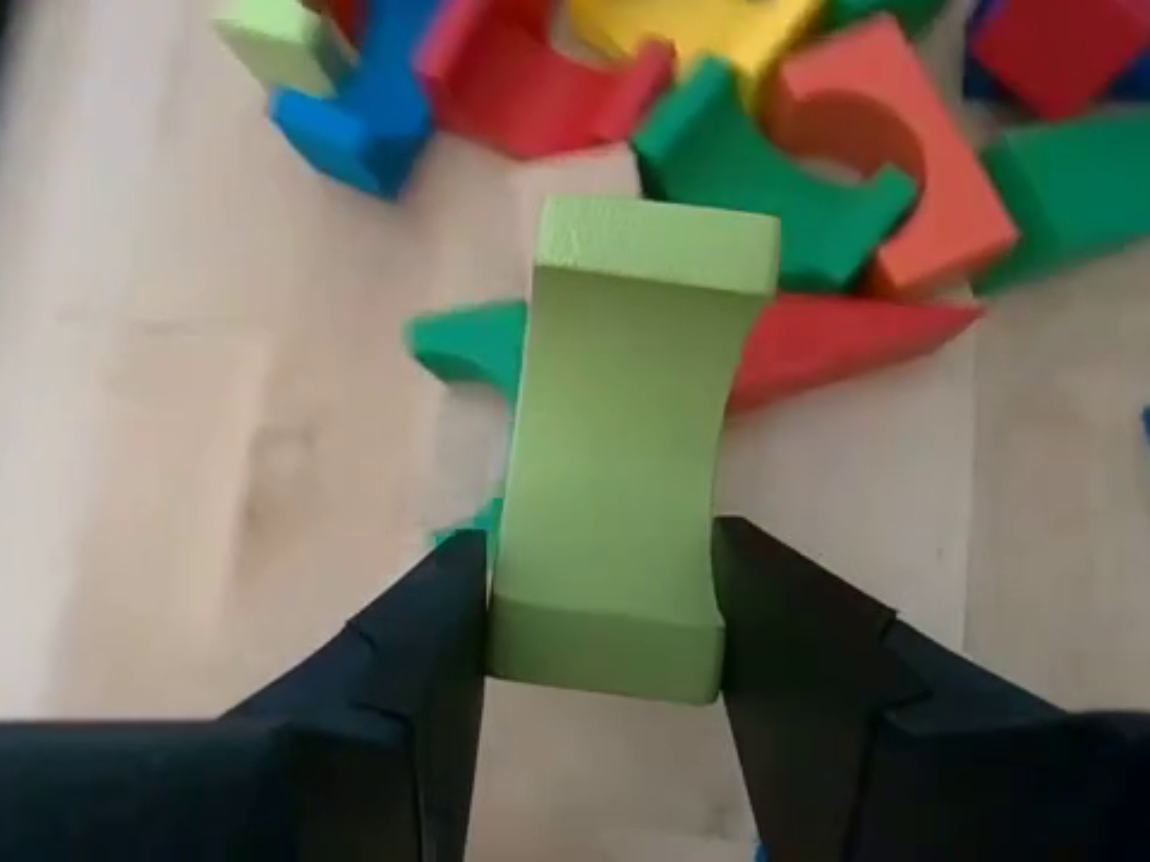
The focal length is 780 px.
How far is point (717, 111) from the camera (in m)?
0.184
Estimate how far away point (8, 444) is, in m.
0.231
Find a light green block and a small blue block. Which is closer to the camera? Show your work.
Light green block: pixel (652, 271), depth ≈ 9.2 cm
Small blue block: pixel (360, 132), depth ≈ 19.6 cm
Depths: 9.2 < 19.6
Closer: light green block
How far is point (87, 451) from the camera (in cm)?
22.7
